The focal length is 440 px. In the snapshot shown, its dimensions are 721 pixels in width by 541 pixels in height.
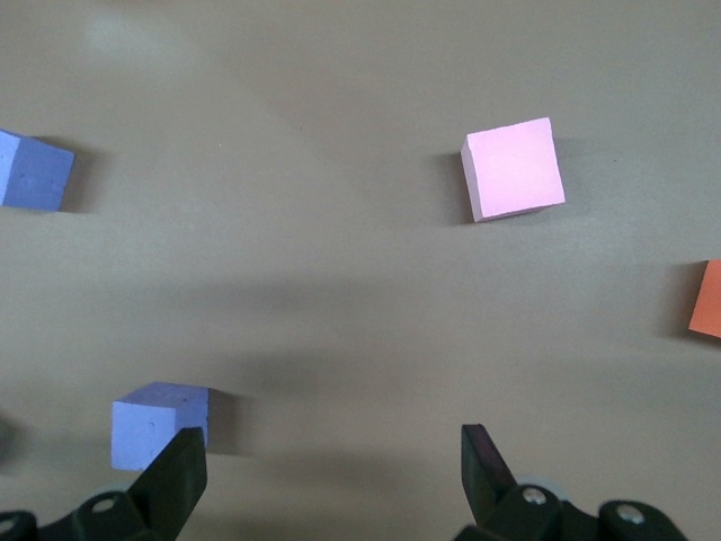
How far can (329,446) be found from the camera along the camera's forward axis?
0.403 metres

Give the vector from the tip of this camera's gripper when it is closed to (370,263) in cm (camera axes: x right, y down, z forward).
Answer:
(1.7, -6.8, 22.9)

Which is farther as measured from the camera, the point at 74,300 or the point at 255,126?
the point at 74,300

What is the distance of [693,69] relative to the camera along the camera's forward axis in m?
0.351

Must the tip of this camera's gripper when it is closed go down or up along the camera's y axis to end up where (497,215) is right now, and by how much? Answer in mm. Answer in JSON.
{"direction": "up", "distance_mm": 102}

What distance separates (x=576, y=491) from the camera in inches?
14.70

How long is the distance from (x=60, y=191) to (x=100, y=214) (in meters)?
0.048

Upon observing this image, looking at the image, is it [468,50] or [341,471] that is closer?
[468,50]

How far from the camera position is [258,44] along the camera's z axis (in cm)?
40.1

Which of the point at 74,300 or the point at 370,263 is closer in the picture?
the point at 370,263

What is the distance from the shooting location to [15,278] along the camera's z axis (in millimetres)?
445

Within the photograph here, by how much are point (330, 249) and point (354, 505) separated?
23.8 cm

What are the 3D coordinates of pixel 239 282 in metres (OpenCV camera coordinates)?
(-0.117, 0.009, 0.411)

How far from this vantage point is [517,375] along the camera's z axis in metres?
0.378

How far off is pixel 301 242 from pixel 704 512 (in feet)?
1.346

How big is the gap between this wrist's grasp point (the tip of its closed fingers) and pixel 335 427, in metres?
0.253

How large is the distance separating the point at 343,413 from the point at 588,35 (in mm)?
390

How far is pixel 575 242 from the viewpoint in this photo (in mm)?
368

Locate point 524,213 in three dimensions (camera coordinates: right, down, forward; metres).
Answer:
(0.134, -0.049, 0.362)

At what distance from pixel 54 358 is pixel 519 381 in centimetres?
45.7

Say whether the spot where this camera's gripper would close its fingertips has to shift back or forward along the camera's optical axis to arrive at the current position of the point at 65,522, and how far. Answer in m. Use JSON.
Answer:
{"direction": "back", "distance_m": 0.061}

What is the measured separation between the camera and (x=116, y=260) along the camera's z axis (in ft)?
1.405

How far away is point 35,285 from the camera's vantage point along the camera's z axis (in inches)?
17.41

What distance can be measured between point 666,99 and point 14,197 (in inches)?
22.45

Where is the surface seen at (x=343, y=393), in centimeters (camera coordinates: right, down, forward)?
(-1.8, 11.2, 40.0)
